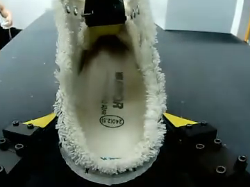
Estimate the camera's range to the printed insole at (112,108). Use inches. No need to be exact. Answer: 5in.
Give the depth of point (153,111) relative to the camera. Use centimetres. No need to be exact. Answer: 10cm.
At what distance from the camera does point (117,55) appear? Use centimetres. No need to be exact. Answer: 15cm.
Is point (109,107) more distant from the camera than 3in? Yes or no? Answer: Yes.
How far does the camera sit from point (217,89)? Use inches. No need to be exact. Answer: 7in.
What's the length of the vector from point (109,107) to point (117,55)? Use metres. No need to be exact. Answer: 0.06m.
